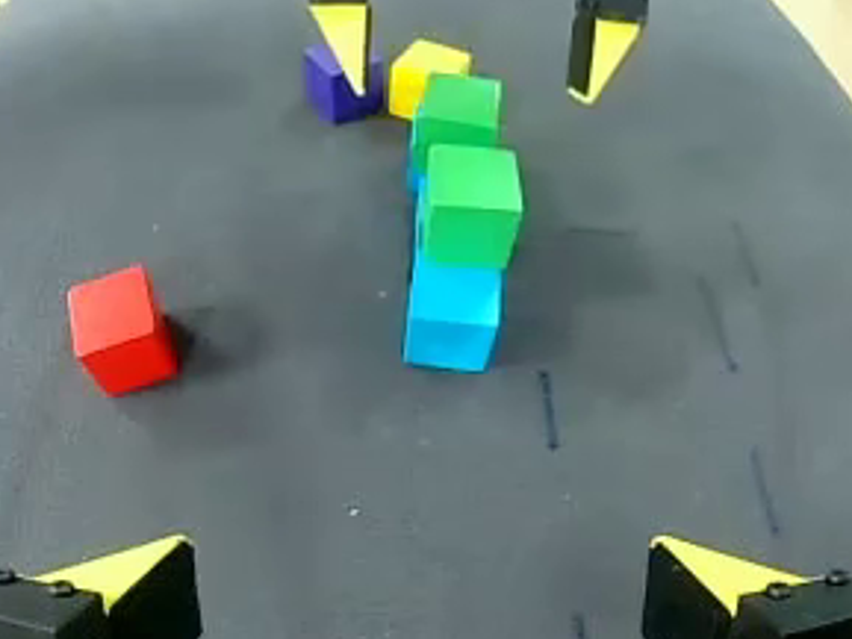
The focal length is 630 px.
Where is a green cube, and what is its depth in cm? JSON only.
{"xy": [467, 204], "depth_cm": 19.0}
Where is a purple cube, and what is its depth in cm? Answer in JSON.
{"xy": [328, 92], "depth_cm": 28.3}
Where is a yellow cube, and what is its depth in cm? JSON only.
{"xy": [428, 57], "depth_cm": 28.6}
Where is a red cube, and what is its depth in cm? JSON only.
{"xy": [119, 334], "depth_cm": 18.5}
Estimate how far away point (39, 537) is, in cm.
17.2
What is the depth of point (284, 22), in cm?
34.8
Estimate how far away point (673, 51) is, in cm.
38.0
